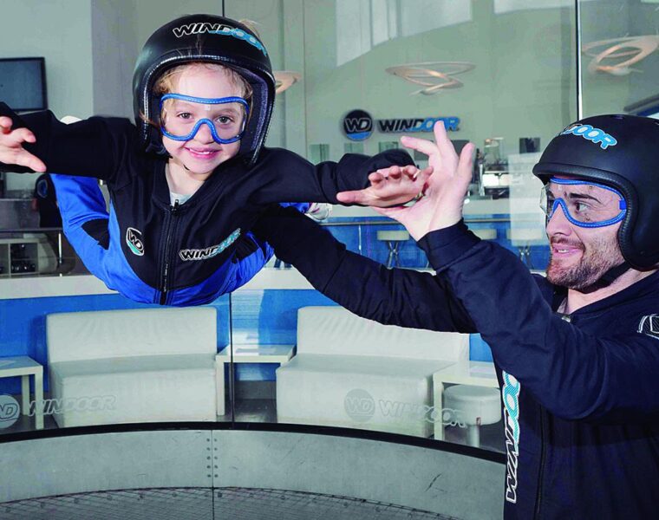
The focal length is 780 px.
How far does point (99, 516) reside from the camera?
13.6 feet

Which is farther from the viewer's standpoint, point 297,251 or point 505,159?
point 505,159

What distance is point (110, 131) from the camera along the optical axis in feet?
5.72

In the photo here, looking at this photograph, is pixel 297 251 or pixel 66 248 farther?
pixel 66 248

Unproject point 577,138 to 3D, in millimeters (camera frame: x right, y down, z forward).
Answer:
(516, -253, 1611)

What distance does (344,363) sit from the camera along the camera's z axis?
4523 mm

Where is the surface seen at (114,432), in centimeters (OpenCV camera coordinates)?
(-126, 101, 454)

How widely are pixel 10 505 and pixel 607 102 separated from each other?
4.14m

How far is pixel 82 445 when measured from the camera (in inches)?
177

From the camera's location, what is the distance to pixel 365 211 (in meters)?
4.75

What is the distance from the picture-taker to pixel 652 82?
4.96 m

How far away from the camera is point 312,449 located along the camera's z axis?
438 cm

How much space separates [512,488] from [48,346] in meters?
3.58

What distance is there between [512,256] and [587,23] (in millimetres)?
3939

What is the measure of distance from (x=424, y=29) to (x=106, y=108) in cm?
213

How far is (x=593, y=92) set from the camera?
4.57 metres

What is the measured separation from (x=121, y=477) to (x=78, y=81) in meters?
2.52

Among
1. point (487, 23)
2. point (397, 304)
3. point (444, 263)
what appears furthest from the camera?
point (487, 23)

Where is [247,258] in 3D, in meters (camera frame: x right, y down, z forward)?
(-0.22, 0.00, 2.09)

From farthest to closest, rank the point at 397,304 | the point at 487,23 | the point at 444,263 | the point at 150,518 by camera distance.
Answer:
1. the point at 487,23
2. the point at 150,518
3. the point at 397,304
4. the point at 444,263

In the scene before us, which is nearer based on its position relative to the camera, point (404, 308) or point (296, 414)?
point (404, 308)

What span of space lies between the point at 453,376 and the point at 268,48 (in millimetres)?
2303

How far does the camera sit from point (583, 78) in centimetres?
450
